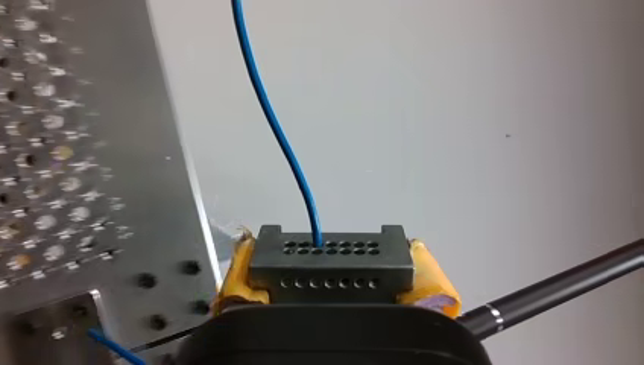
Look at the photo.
From the camera's point of view, how much farther is the point at column 565, row 303 than the point at column 330, row 37? In mm, please. Leave out the unit. Answer: 138
From the camera's point of view, how much farther is the point at column 620, row 72 than the point at column 135, row 140? In mm, please. Leave out the unit. Answer: 184
From the camera's point of view, how much farther is the point at column 615, row 117 than the point at column 123, row 146? In mm, please. Leave out the unit. Answer: 188
I'd like to know the distance between the point at column 565, row 303 and the dark rod located at column 564, row 283. In mm, please. Leave out the unit. Answer: 24
How far is the dark rod located at column 564, row 283 from where the picture was taken? In mm, please. Leave out the unit. Answer: 492
What distance separates the point at column 483, row 157 from the camera? In mm, please. Leave out the unit. Answer: 431
